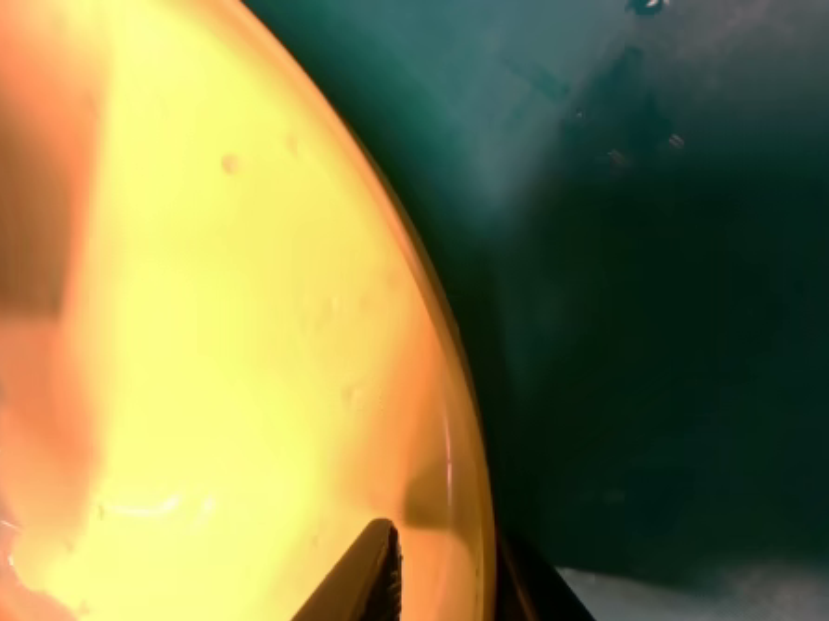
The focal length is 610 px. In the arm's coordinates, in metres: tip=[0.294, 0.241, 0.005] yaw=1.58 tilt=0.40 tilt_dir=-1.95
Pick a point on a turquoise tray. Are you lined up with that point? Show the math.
Turquoise tray: at (744, 279)
Spot straight below the gripper: (450, 536)
Error right in the picture ≈ 0.038 m
Error up in the picture ≈ 0.045 m
Picture right, in the arm's axes = (cos(yaw), sin(yaw)) = (cos(1.58), sin(1.58)) = (-0.009, 1.000)
Picture up, in the arm's axes = (-sin(yaw), cos(yaw)) = (-1.000, -0.009)
Move = error right × picture right + error up × picture up = 0.038 × (-0.009, 1.000) + 0.045 × (-1.000, -0.009) = (-0.045, 0.038) m
Target = tip + move = (0.294, 0.241) + (-0.045, 0.038) = (0.249, 0.279) m
Length of the move = √((-0.045)² + 0.038²) = 0.059 m
Lined up (within 0.02 m)? 0.059 ≥ 0.02, so no
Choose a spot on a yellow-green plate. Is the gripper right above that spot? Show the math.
Yellow-green plate: at (131, 335)
Spot straight below the gripper: (450, 536)
Error right in the picture ≈ -0.068 m
Error up in the picture ≈ 0.027 m
Picture right, in the arm's axes = (cos(yaw), sin(yaw)) = (cos(1.58), sin(1.58)) = (-0.009, 1.000)
Picture up, in the arm's axes = (-sin(yaw), cos(yaw)) = (-1.000, -0.009)
Move = error right × picture right + error up × picture up = -0.068 × (-0.009, 1.000) + 0.027 × (-1.000, -0.009) = (-0.026, -0.068) m
Target = tip + move = (0.294, 0.241) + (-0.026, -0.068) = (0.268, 0.173) m
Length of the move = √((-0.026)² + (-0.068)²) = 0.073 m
Lined up (within 0.02 m)? 0.073 ≥ 0.02, so no
